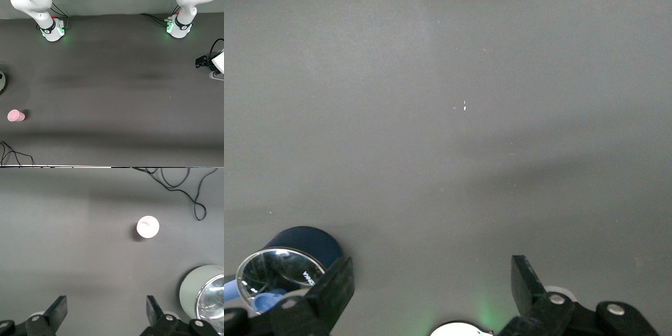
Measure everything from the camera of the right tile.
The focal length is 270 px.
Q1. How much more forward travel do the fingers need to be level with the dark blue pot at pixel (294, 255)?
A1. 31.5 cm

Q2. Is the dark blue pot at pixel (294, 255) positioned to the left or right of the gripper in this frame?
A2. left

